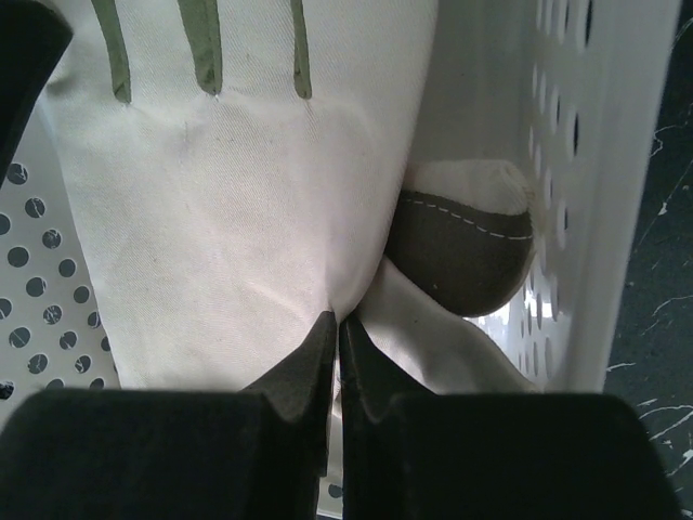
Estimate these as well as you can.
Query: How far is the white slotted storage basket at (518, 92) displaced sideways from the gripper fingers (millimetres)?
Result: 52 millimetres to the right.
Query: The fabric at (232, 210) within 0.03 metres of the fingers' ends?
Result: No.
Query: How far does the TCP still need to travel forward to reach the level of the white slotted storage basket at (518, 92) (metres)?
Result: 0.037 metres.
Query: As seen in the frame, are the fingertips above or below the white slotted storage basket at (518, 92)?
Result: Below.
